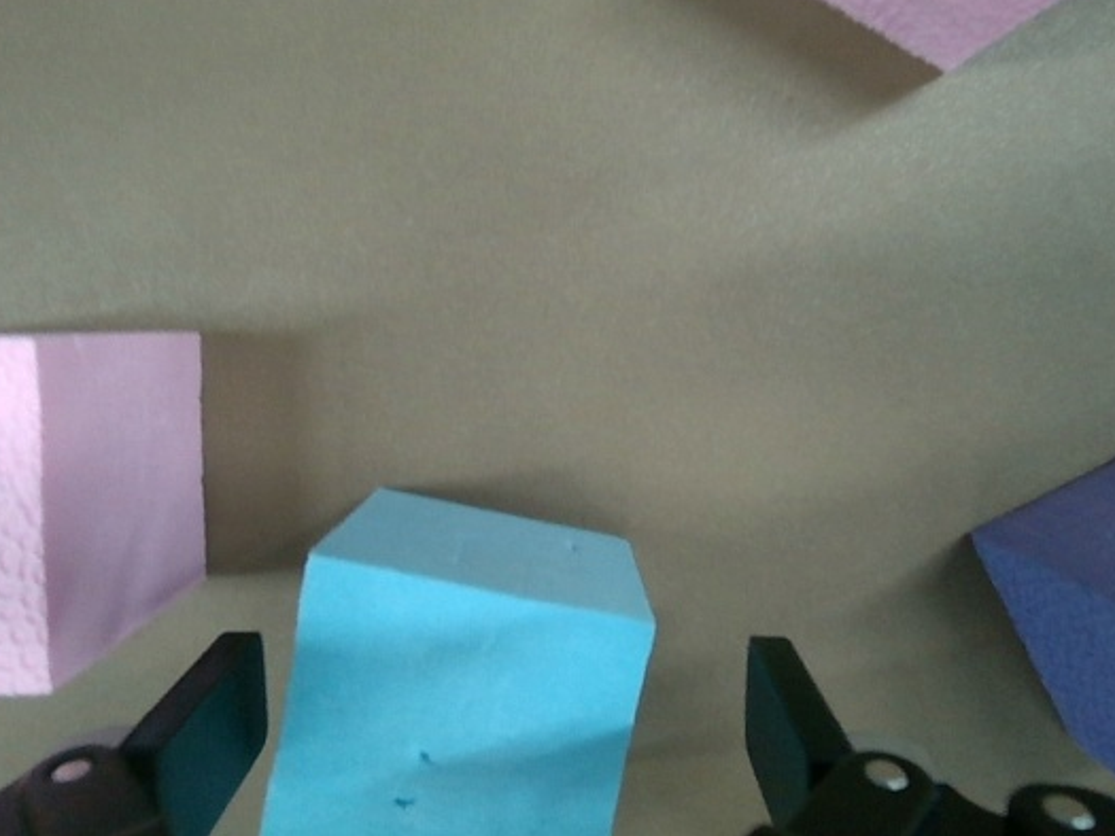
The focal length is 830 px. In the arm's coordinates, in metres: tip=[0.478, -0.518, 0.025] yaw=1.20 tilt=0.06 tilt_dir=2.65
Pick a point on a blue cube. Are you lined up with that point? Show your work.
Blue cube: pixel (457, 703)
Going straight down, the gripper lands at: (505, 682)
Gap right in the image ~ -0.006 m
Gap up in the image ~ 0.008 m (as if seen from straight overhead; perspective puts the point's pixel below the landing spot)
Image right, in the arm's axes = (cos(yaw), sin(yaw)) = (cos(1.20), sin(1.20)) = (0.362, 0.932)
Image up, in the arm's axes = (-sin(yaw), cos(yaw)) = (-0.932, 0.362)
Move = gap right * image right + gap up * image up = -0.006 * (0.362, 0.932) + 0.008 * (-0.932, 0.362) = (-0.010, -0.003) m
Goal = tip + move = (0.478, -0.518) + (-0.010, -0.003) = (0.468, -0.521) m
Distance to move = sqrt((-0.010)**2 + (-0.003)**2) = 0.010 m
Lined up (within 0.02 m)? 0.010 < 0.02, so yes
